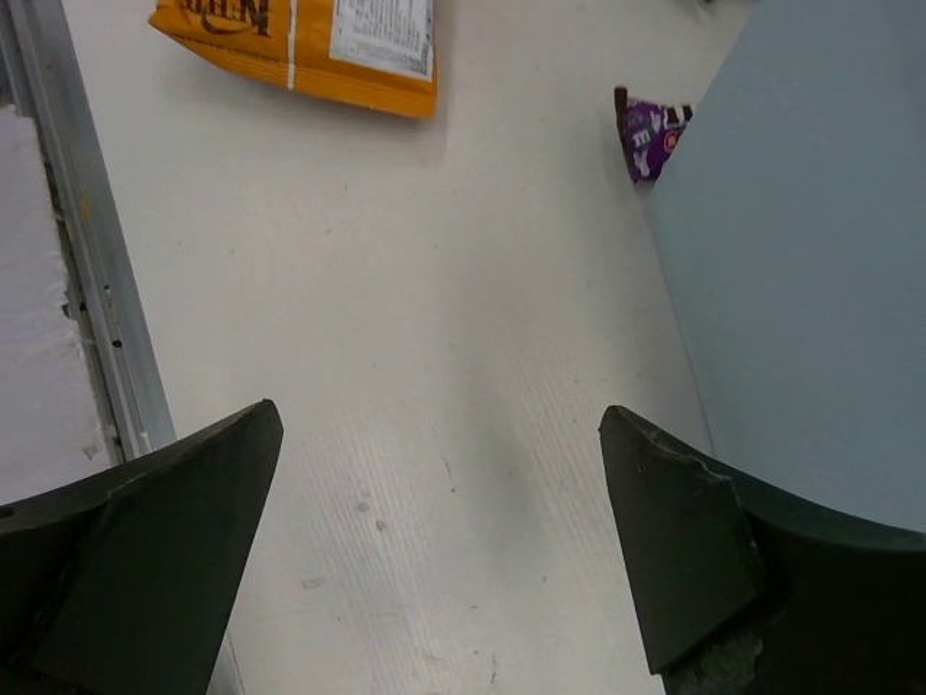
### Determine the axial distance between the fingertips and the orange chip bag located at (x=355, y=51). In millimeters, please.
approx. 277 millimeters

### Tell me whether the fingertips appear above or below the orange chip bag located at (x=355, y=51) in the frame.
below

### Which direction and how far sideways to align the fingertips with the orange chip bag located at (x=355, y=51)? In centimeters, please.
left by 6.1 centimeters

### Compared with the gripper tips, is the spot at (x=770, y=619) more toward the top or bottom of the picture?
bottom

